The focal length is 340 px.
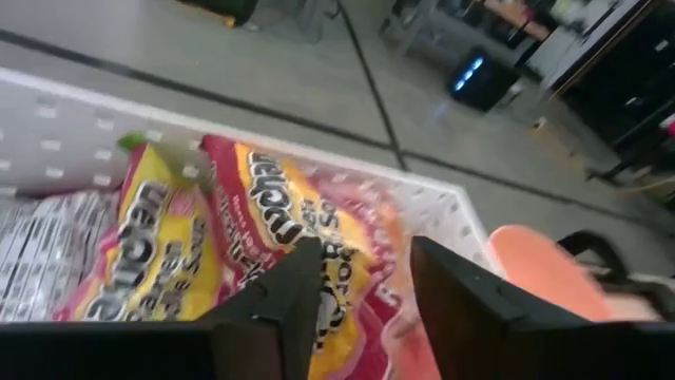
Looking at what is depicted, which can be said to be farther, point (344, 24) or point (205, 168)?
point (344, 24)

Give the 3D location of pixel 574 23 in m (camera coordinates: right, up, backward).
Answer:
(2.481, 1.791, -3.570)

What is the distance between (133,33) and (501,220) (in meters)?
2.556

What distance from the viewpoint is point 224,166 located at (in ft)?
0.538

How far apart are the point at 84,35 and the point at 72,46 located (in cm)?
13.0

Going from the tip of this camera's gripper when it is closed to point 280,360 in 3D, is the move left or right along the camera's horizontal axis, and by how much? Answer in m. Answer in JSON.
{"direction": "left", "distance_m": 0.020}

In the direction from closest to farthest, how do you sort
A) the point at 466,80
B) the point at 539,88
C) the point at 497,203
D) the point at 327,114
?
the point at 327,114 → the point at 497,203 → the point at 466,80 → the point at 539,88

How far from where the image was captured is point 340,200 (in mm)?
207

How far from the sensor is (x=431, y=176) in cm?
231.9

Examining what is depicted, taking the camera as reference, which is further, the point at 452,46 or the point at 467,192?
the point at 452,46

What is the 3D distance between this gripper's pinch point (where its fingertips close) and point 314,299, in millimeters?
29

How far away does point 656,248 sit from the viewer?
3380 millimetres

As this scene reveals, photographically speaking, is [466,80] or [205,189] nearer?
[205,189]

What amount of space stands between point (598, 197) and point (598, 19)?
189.7 cm

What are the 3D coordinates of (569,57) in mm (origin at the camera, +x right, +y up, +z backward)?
(3233, 1912, -4763)

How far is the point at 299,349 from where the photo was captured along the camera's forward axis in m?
0.072

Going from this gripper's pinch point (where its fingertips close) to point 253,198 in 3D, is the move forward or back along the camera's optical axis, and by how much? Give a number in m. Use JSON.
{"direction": "forward", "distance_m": 0.037}

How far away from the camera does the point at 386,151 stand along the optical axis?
2270 millimetres

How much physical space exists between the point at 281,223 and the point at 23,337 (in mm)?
104

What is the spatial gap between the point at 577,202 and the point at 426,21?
7.342ft

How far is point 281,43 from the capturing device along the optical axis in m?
2.584

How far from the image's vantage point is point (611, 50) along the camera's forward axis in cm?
454.7

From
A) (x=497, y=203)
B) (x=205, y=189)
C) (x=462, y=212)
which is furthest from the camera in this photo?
(x=497, y=203)

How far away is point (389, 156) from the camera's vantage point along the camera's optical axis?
2.233 m

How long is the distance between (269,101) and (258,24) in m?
0.982

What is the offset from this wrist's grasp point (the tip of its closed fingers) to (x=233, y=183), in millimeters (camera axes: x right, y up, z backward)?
(-59, 24, -47)

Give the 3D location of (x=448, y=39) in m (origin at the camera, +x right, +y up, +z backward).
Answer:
(1.165, 1.639, -3.625)
